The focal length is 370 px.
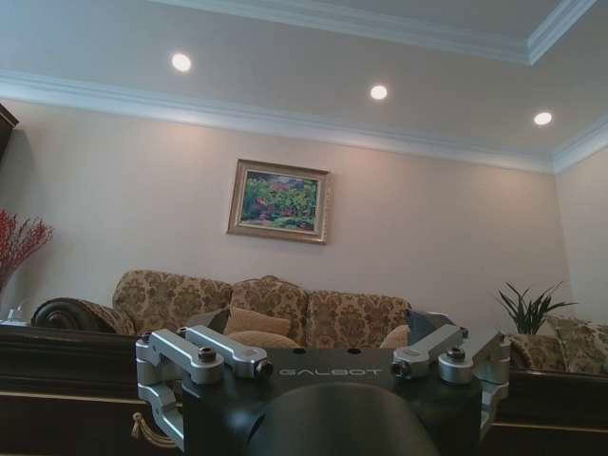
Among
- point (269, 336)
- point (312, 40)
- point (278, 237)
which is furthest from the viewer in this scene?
point (278, 237)

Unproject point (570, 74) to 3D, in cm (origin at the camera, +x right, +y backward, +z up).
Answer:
(190.3, -260.5, 110.2)

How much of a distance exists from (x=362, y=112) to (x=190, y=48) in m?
1.454

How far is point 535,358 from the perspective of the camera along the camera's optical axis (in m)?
1.624

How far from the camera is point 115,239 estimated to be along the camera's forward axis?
2.778 meters

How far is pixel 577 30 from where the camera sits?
2.269 meters

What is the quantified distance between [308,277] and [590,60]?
8.012 feet

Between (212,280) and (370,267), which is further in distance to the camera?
(370,267)

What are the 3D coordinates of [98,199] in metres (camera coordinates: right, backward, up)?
(-1.562, -2.856, 0.236)

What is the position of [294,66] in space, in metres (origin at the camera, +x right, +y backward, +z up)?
(-0.048, -2.734, 1.213)

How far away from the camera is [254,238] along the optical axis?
115.46 inches

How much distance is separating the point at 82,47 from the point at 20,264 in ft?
5.362

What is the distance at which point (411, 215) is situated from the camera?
3.179 m

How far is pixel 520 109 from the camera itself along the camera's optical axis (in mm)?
2996

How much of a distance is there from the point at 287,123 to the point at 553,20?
1987 mm

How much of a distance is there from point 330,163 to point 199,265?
4.543 ft

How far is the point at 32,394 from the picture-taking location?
1.968ft

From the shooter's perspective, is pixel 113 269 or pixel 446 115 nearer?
pixel 113 269

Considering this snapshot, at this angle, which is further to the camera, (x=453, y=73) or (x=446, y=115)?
(x=446, y=115)

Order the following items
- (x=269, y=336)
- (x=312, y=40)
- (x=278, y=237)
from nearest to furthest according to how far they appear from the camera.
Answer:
(x=269, y=336) → (x=312, y=40) → (x=278, y=237)

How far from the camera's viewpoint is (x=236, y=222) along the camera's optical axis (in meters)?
2.944

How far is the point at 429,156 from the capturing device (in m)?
3.398

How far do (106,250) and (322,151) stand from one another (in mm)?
1903
